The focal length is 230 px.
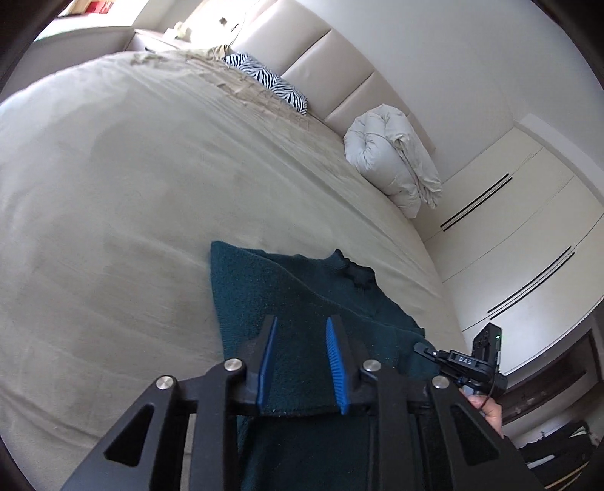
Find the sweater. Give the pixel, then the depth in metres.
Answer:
[287, 287], 0.225 metres

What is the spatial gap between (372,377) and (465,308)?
80.80 inches

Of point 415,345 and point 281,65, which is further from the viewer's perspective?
point 281,65

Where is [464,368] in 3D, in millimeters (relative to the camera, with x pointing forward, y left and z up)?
(287, -270, -177)

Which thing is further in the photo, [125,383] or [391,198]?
[391,198]

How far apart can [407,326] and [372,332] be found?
213mm

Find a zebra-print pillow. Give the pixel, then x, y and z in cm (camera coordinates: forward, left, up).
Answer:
(271, 79), at (106.4, 17.8, 108.6)

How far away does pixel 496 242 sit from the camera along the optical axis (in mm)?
1511

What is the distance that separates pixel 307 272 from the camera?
0.296 meters

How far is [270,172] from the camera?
406 mm

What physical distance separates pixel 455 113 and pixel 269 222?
238.0 centimetres

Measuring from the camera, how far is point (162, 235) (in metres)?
0.175

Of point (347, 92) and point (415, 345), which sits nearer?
point (415, 345)

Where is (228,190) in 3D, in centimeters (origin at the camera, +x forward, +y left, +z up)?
(28.1, 9.5, 9.2)

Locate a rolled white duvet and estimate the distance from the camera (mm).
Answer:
(388, 158), 1129 mm

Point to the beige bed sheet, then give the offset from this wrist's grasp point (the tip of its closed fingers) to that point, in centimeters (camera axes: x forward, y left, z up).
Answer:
[132, 189], offset (4.0, 16.1, 10.4)

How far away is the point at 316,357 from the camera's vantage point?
0.204 meters

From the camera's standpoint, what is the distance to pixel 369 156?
1.157 m

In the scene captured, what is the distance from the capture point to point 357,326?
0.914ft

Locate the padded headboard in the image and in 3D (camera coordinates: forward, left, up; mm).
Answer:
[339,64], at (1175, -264, 1382)

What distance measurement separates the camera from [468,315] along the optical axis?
1.534 m

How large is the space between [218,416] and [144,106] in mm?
410
